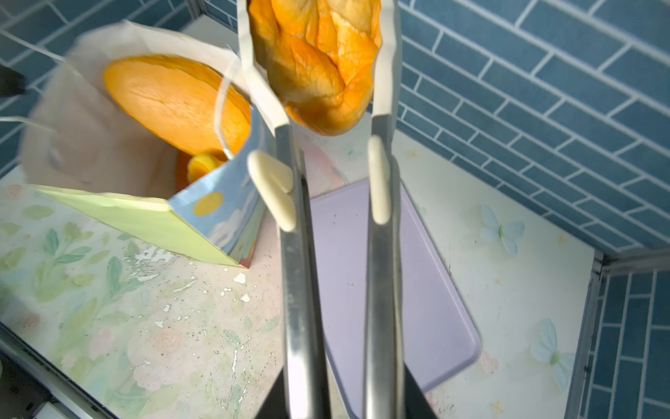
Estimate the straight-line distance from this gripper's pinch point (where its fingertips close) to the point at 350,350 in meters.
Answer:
0.37

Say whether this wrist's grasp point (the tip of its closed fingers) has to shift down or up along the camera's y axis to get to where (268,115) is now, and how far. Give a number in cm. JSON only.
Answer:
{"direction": "up", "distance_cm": 9.0}

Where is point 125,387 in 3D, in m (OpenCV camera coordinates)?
(-0.344, 0.249, 0.373)

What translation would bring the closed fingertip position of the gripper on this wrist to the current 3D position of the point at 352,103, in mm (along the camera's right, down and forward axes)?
(8, -115, 47)

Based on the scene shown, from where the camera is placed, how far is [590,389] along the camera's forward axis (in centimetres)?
47.9

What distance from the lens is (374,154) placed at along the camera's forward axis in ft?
0.24

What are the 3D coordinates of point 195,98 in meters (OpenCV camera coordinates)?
(-0.165, -0.128, 0.266)

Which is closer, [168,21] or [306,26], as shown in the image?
[306,26]

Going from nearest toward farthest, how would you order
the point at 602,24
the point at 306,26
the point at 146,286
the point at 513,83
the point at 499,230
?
the point at 306,26, the point at 602,24, the point at 513,83, the point at 146,286, the point at 499,230

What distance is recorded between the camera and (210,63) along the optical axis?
0.914ft

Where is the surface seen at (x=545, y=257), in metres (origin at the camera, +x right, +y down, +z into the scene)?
(0.455, 0.077, 0.524)

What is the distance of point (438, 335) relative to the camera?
1.456 ft

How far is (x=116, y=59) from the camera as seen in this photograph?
251 millimetres

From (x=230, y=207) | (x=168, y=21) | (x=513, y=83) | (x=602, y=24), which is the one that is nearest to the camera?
(x=230, y=207)

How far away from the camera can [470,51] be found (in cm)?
39.2

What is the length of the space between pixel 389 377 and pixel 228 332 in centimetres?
43.9

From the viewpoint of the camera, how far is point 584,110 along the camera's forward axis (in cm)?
36.9

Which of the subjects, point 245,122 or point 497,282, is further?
point 497,282

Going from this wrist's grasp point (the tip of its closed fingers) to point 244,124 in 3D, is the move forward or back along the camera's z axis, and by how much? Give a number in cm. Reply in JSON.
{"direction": "forward", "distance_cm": 17.6}

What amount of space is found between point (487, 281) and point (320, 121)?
50.0 cm

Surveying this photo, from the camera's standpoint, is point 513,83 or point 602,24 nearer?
point 602,24

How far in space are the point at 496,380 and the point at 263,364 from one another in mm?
421

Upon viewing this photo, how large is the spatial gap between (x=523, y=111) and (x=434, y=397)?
49.6 cm

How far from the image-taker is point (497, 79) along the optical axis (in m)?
0.40

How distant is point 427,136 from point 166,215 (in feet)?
1.77

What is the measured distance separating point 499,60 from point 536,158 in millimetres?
203

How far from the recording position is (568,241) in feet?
1.78
